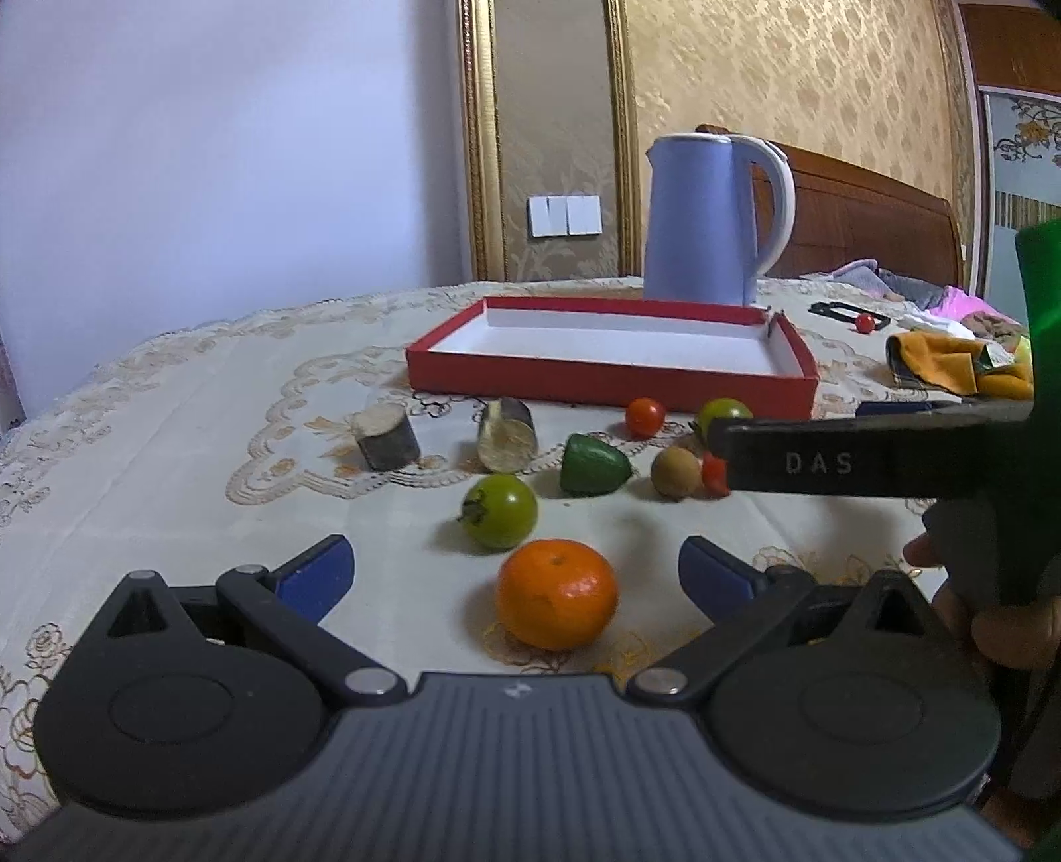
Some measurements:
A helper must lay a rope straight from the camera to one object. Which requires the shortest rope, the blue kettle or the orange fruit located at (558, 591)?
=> the orange fruit
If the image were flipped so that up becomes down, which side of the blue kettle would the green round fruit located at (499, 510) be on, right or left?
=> left
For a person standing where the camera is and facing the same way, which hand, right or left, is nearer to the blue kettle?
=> right
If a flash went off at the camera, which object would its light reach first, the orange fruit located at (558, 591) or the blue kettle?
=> the orange fruit
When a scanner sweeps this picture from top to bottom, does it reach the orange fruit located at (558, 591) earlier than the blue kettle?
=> no
